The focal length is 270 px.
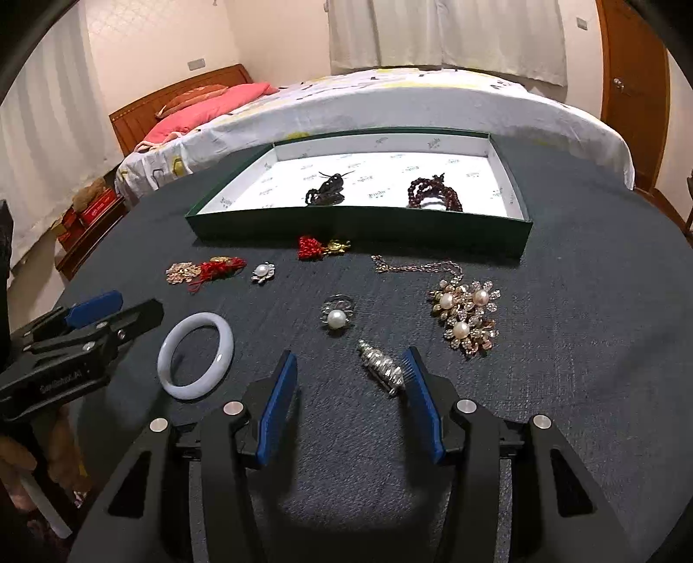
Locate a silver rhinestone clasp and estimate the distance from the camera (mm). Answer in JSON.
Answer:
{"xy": [380, 368], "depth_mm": 133}

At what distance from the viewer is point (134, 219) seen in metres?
0.42

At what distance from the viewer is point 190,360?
0.16 m

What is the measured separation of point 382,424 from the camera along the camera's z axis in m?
0.12

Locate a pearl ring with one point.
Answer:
[336,314]

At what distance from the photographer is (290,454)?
0.374ft

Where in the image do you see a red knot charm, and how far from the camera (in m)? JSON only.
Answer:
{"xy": [317, 249], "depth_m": 0.202}

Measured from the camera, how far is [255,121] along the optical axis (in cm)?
59.2

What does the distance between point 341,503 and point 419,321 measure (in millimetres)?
110

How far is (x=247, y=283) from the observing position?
8.01 inches

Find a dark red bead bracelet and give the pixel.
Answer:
(432, 193)

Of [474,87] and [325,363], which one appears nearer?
[325,363]

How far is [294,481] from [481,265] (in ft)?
0.58

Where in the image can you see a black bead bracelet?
(327, 193)

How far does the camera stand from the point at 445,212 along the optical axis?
16.2cm

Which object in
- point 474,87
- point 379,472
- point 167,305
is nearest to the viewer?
point 379,472

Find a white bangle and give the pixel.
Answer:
(199, 318)

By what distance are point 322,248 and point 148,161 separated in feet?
3.87

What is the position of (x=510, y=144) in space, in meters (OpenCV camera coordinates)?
(0.270, -0.246, 0.337)

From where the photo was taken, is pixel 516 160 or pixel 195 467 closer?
pixel 195 467

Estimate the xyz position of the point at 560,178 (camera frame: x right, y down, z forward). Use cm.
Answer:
(27.8, -14.8, 24.5)

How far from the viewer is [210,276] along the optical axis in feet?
0.70

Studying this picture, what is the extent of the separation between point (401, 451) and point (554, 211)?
258mm
